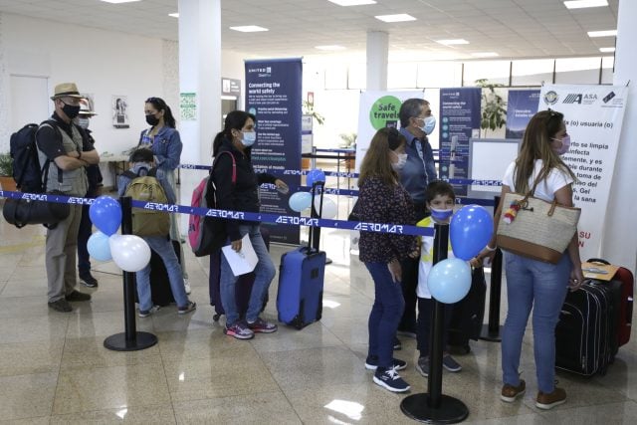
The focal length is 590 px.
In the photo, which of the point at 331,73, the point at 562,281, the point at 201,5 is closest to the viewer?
the point at 562,281

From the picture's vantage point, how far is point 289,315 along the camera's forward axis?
3.95m

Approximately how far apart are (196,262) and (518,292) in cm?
383

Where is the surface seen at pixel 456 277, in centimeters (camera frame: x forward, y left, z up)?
(257, -60, -28)

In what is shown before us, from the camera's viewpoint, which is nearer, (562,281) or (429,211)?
(562,281)

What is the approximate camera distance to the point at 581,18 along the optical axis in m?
11.0

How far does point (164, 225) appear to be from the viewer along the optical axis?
13.1ft

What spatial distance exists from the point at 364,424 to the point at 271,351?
3.38 feet

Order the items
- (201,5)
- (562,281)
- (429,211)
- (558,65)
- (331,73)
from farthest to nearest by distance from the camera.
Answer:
1. (331,73)
2. (558,65)
3. (201,5)
4. (429,211)
5. (562,281)

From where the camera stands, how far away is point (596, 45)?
1449 cm

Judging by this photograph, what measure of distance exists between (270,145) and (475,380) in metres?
4.39

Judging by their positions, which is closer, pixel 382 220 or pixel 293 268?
pixel 382 220

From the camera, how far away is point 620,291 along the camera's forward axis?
11.2 feet

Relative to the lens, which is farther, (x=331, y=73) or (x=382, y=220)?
(x=331, y=73)

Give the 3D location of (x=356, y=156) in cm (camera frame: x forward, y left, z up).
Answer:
(658, -43, 62)

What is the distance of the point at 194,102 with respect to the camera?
7.35 meters

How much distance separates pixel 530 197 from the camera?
107 inches

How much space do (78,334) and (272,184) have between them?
1.70 meters

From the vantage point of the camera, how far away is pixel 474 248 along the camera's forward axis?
2.61 metres

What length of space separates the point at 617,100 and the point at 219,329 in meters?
3.65

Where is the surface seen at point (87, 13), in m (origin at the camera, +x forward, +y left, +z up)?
(10.80, 4.23, 3.64)

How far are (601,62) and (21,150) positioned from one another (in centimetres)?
1723

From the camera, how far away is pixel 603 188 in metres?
4.95
